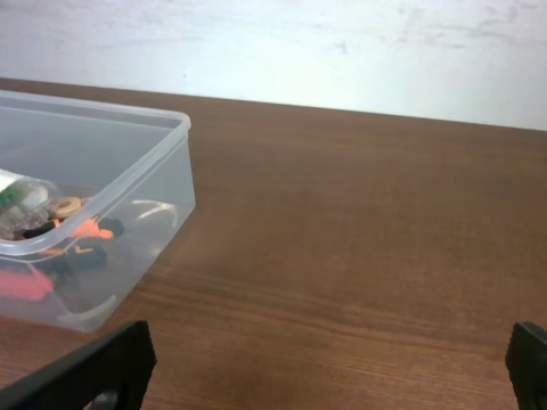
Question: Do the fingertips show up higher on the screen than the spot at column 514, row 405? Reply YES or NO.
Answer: YES.

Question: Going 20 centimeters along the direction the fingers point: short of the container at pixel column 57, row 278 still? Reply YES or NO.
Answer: NO.

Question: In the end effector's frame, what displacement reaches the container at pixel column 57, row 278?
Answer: Move 16.9 centimeters to the left, 6.7 centimeters down and 11.6 centimeters forward.

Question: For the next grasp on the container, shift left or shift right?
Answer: Easy: left.

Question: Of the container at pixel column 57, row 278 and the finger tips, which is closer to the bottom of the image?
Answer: The finger tips are nearer the bottom of the image than the container at pixel column 57, row 278.

